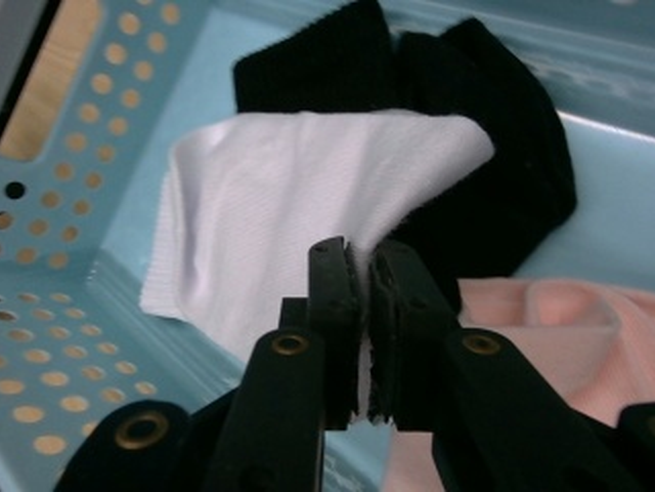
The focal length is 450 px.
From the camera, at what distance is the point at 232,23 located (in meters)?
0.218

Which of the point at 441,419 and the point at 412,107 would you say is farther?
the point at 412,107

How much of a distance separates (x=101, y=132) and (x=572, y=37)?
0.657ft

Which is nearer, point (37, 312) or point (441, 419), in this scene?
point (441, 419)

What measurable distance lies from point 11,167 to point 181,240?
0.087 meters

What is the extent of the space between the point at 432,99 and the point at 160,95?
148mm

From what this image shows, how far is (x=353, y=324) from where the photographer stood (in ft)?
0.256

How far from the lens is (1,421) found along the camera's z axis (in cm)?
13.4

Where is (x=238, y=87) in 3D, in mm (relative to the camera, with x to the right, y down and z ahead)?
(-37, -66, 185)

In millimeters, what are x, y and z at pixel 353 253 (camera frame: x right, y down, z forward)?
(6, 2, 111)

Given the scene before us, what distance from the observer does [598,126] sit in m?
0.141

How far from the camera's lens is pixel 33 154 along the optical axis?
0.947 feet

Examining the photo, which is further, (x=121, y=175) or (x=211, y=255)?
(x=121, y=175)

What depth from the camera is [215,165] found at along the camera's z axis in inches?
6.60

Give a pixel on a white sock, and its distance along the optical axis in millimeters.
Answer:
(285, 206), 149 millimeters

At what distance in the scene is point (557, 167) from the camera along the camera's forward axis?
13.0 centimetres

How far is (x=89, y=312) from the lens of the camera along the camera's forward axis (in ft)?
0.712

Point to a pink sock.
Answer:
(580, 329)

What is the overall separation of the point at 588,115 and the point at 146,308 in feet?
0.632
